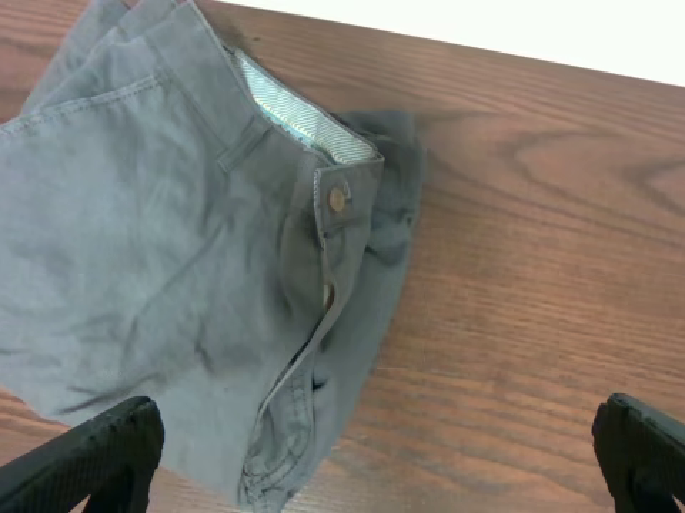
**Question:** what depth is the spot at pixel (150, 324) at
[A] 0.579 m
[B] 0.284 m
[C] 0.139 m
**Answer:** B

**Question:** Tell me if the spot at pixel (77, 287) is farther away than the spot at pixel (528, 57).
[A] No
[B] Yes
**Answer:** A

**Question:** How far does the spot at pixel (46, 426) lie from the point of view of this shot?
[A] 0.528 m
[B] 0.297 m
**Answer:** B

**Question:** For this image, determine the depth of the spot at pixel (327, 86).
[A] 0.381 m
[B] 0.568 m
**Answer:** A

**Question:** Along the viewing direction, how far away is the spot at pixel (460, 201)?
[A] 0.827 m
[B] 1.267 m
[C] 0.353 m
[D] 0.540 m
**Answer:** C

**Question:** the camera and the spot at pixel (667, 50) more than 0.8 m apart?
[A] No
[B] Yes
**Answer:** A

